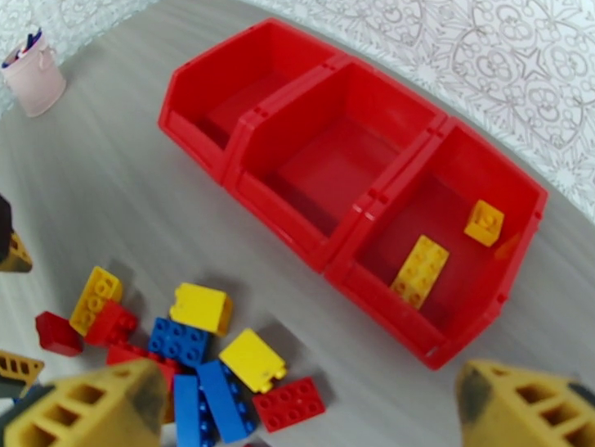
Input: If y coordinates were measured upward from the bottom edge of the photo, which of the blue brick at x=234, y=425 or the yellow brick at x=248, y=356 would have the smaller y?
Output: the blue brick
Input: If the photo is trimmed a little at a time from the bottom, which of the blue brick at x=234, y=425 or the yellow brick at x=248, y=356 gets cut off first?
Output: the blue brick
